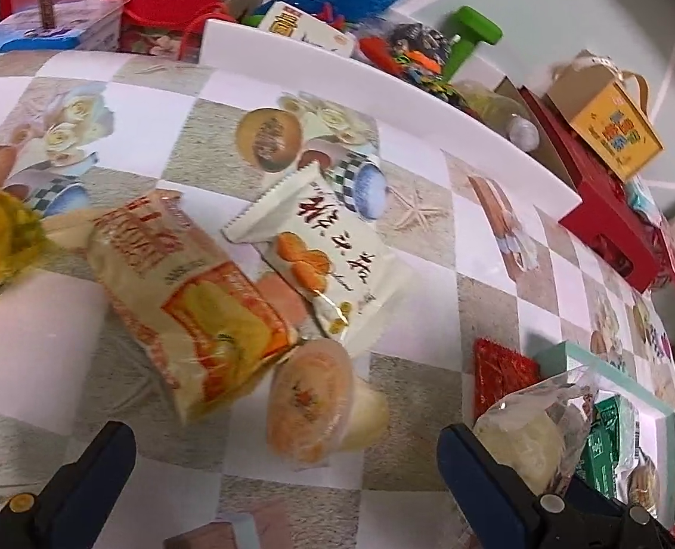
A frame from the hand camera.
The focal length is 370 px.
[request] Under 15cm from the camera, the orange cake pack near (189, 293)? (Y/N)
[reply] Y
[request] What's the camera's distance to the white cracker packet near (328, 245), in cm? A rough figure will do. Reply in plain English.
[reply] From where the picture was taken, the white cracker packet near (328, 245) is about 17cm away.
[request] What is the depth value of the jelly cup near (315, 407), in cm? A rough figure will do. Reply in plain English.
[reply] The jelly cup near (315, 407) has a depth from the camera of 12cm.
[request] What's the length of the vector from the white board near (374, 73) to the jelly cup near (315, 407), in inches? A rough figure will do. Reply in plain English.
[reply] From the white board near (374, 73) to the jelly cup near (315, 407) it is 10in.
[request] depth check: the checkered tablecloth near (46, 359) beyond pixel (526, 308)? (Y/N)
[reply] N
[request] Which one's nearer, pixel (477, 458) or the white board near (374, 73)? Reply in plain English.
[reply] Of pixel (477, 458) and the white board near (374, 73), the shallower in depth is pixel (477, 458).
